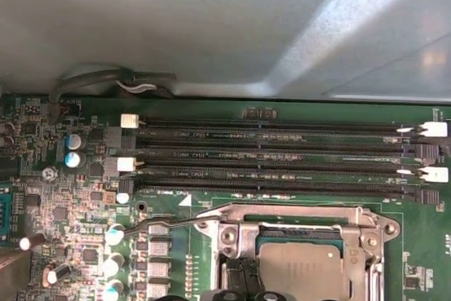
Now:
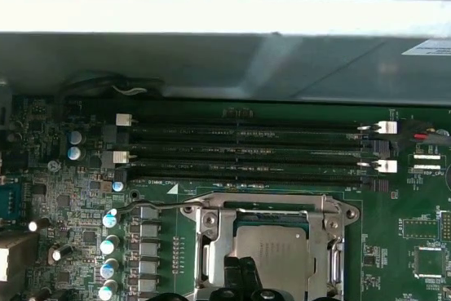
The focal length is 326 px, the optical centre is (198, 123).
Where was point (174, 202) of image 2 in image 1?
[188, 217]
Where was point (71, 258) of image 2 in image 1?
[69, 280]
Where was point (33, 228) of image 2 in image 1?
[26, 246]
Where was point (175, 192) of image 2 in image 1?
[188, 203]
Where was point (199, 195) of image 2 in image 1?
[215, 207]
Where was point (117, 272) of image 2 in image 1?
[121, 295]
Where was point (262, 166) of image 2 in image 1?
[287, 174]
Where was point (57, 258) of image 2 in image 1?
[53, 280]
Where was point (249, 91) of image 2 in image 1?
[273, 88]
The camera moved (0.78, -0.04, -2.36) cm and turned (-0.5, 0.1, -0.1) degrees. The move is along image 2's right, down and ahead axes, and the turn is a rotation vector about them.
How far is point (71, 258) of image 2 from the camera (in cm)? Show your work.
Same point in image 1: (69, 280)
Lens distortion: small
Without the rotation = (69, 280) rotated by (0.5, -0.1, 0.1) degrees = (69, 276)
Shift in y = 276 − 258 = 18 px
Pixels from centre = 276 − 123 = 153 px
Depth = (focal length × move down − pixels from centre × move ahead) ÷ shift = (326 × (-0.04) − 153 × (-2.36)) ÷ 18 = (-13.04 − (-361.08)) ÷ 18 = 348.04 ÷ 18 = 19.3 cm
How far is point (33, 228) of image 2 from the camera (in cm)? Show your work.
Same point in image 1: (26, 246)
Lens distortion: small
Without the rotation = (26, 246) rotated by (0.5, -0.1, 0.1) degrees = (26, 243)
Shift in y = 243 − 228 = 15 px
Pixels from centre = 243 − 123 = 120 px
Depth = (focal length × move down − pixels from centre × move ahead) ÷ shift = (326 × (-0.04) − 120 × (-2.36)) ÷ 15 = (-13.04 − (-283.2)) ÷ 15 = 270.16 ÷ 15 = 18.0 cm
